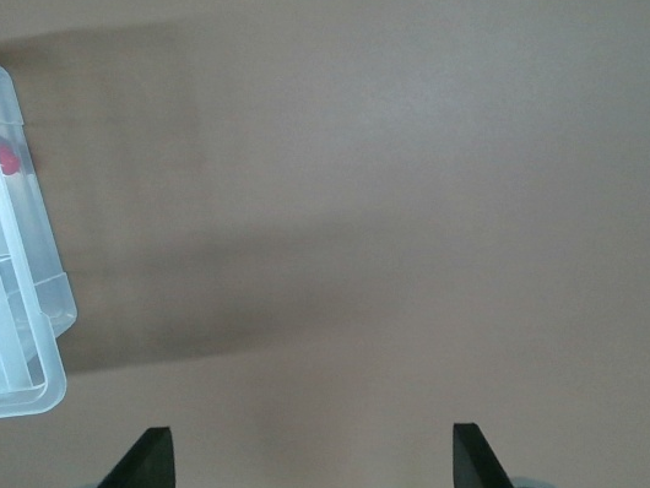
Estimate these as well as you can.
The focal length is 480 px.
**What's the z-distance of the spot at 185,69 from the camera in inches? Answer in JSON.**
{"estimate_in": 22.9}

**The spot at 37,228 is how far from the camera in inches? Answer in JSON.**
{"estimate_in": 23.7}

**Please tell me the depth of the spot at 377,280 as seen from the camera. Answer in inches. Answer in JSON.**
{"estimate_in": 23.9}

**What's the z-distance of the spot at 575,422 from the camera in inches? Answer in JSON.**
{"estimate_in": 24.5}

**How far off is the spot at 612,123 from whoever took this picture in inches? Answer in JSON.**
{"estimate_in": 21.8}

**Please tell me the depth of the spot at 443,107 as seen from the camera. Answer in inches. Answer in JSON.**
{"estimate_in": 22.3}

